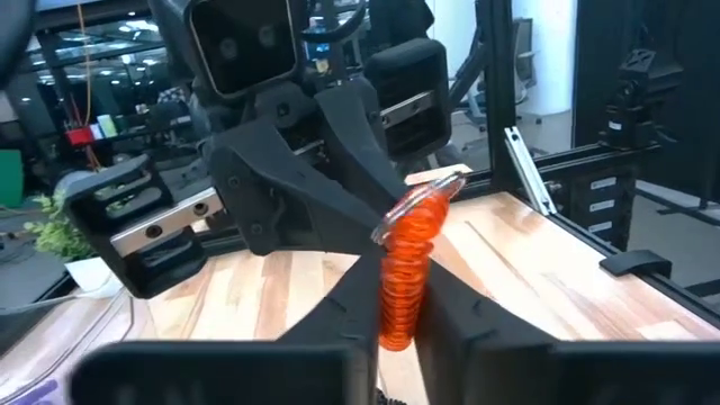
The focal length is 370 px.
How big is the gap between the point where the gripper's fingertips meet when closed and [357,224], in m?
0.03

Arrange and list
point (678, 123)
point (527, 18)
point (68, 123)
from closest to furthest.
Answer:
1. point (678, 123)
2. point (527, 18)
3. point (68, 123)

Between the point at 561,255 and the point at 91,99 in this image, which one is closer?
the point at 561,255

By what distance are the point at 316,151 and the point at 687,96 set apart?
108.20 inches

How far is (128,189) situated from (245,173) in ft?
0.16

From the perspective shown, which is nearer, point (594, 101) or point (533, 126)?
point (594, 101)

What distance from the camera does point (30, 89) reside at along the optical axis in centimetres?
367.8

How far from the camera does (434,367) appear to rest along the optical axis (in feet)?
0.26

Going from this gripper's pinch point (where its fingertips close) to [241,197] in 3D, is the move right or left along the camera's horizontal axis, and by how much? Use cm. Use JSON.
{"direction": "left", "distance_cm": 6.3}

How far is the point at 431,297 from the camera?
79mm

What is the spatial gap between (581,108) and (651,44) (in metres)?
2.63

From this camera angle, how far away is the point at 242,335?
40.7 cm

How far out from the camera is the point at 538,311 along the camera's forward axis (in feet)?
1.18

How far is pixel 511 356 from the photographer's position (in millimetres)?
47

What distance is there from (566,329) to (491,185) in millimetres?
338

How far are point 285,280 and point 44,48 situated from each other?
4599 millimetres

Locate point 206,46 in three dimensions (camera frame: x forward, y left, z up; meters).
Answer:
(0.157, 0.068, 0.069)

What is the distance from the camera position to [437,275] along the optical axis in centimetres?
8.8

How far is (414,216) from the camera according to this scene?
82 millimetres

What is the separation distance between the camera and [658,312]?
12.94 inches

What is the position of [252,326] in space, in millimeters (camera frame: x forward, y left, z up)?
(419, 127, -140)

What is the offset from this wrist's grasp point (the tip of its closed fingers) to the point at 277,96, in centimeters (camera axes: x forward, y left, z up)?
(6.6, 5.1, 7.2)

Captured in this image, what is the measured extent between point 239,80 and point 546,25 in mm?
3955

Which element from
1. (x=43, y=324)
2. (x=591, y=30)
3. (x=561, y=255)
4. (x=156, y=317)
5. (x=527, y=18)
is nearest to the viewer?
(x=561, y=255)

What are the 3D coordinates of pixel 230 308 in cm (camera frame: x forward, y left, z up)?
(46.2, 16.8, -13.1)

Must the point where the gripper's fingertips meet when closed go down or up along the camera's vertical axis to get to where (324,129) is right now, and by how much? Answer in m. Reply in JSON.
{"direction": "up", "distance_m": 0.054}

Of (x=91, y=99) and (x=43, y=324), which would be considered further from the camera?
(x=91, y=99)
